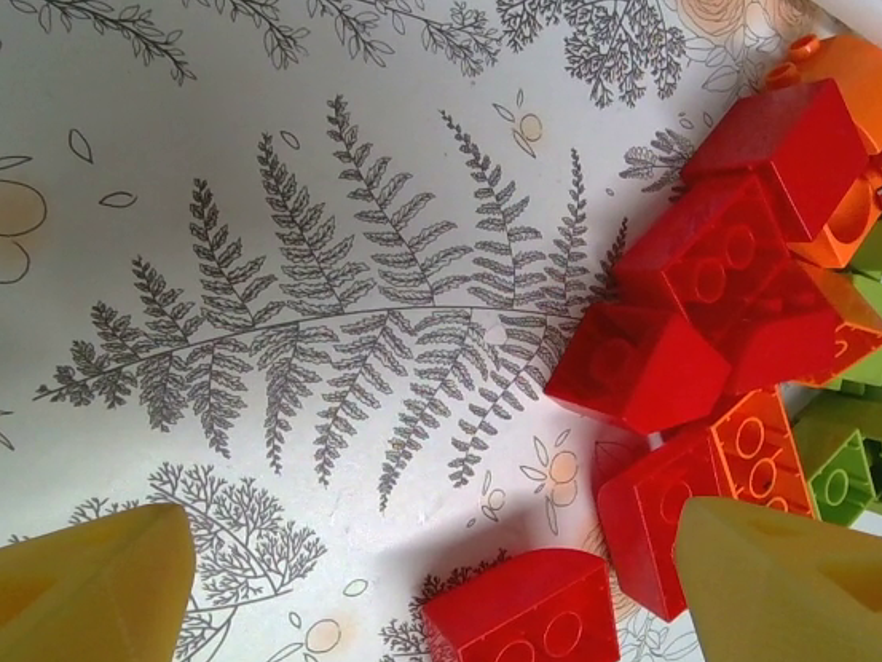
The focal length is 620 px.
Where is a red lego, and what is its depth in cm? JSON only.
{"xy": [533, 619], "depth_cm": 15.7}
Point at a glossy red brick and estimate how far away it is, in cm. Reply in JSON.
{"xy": [791, 136], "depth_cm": 17.5}
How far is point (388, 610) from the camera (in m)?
0.16
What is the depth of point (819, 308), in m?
0.19
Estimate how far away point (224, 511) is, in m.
0.14
